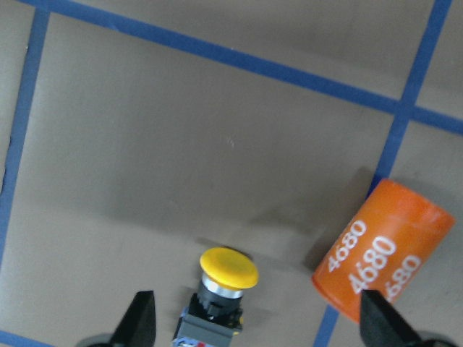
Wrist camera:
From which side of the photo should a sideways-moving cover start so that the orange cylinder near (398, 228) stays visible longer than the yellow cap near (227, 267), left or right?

Left.

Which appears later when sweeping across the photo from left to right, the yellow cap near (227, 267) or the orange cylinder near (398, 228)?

The orange cylinder.

